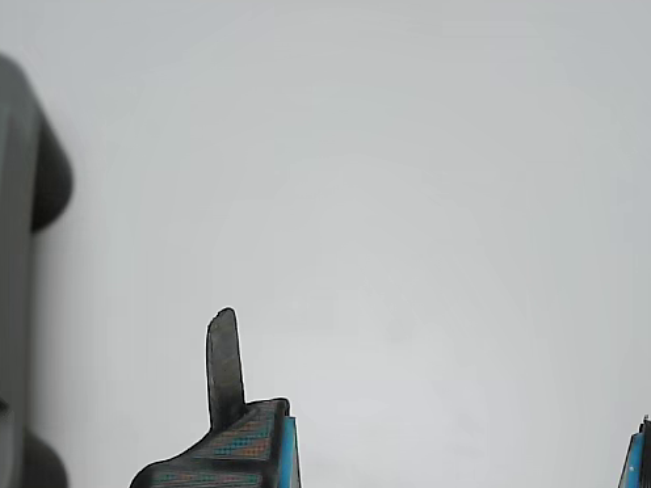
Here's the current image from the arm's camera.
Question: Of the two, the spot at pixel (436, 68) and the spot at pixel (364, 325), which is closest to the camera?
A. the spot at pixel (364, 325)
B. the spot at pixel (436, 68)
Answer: A. the spot at pixel (364, 325)

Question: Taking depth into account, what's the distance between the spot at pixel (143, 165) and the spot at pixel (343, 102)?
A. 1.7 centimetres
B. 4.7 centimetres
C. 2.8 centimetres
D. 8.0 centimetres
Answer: D. 8.0 centimetres

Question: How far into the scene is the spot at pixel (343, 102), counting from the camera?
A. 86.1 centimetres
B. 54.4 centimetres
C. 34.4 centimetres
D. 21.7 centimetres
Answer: C. 34.4 centimetres

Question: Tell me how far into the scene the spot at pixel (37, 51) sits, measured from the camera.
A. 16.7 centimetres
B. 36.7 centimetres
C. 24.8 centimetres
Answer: B. 36.7 centimetres

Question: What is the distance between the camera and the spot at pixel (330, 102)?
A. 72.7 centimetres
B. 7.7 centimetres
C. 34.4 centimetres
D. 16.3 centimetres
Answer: C. 34.4 centimetres

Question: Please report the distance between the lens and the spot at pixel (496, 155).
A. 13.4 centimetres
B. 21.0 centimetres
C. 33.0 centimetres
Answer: C. 33.0 centimetres

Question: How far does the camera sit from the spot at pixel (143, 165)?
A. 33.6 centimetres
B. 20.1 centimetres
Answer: A. 33.6 centimetres

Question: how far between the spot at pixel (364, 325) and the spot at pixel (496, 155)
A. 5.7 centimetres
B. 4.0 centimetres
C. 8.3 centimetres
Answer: C. 8.3 centimetres

